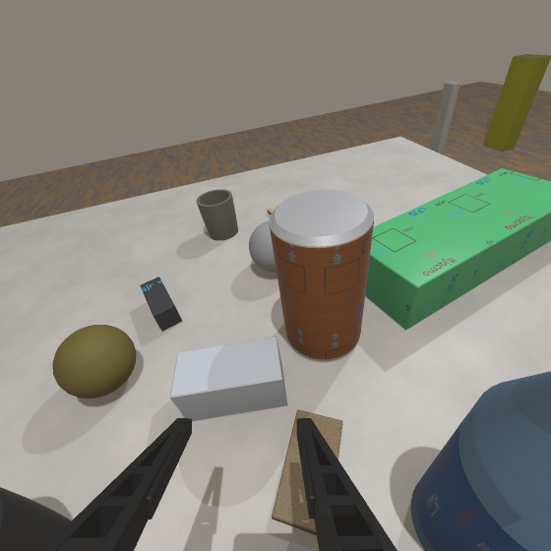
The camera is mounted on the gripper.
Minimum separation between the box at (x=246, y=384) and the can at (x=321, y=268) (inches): 0.6
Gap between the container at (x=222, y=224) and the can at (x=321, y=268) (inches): 6.3
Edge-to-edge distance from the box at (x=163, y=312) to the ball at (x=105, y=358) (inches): 1.1
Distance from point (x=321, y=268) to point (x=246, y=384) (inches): 3.6
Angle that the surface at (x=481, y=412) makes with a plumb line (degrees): 21
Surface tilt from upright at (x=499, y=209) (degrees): 90
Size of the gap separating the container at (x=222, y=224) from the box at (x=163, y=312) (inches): 4.0
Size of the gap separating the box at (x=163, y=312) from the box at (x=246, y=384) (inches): 2.6
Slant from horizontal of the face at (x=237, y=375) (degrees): 0
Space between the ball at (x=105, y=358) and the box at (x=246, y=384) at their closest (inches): 1.7
